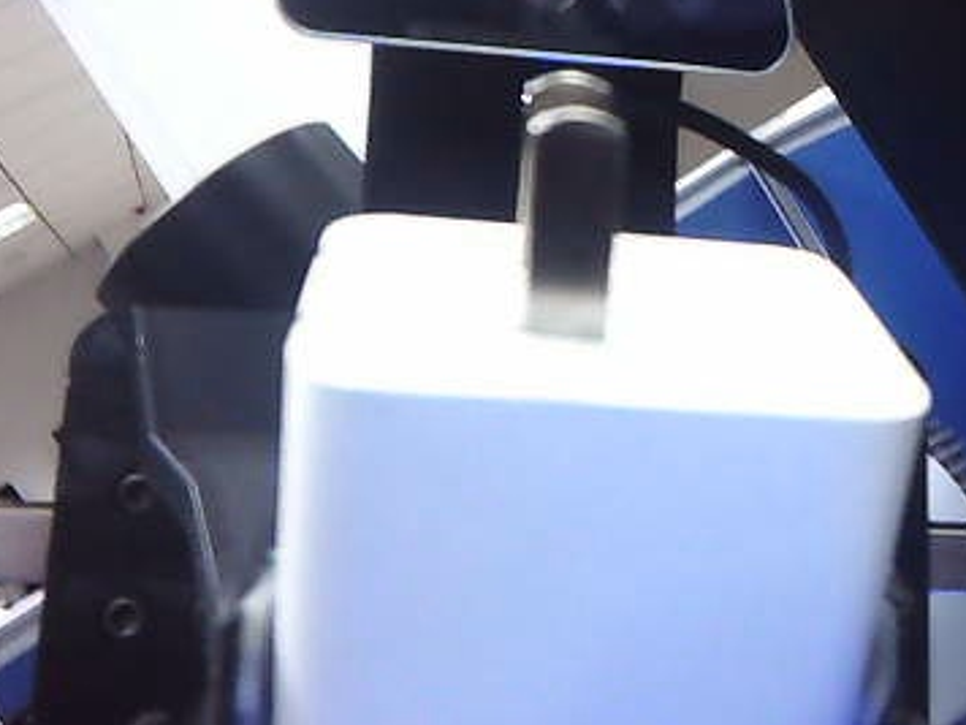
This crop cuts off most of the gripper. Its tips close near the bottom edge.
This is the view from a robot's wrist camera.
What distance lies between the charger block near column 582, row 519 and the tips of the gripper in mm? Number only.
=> 28
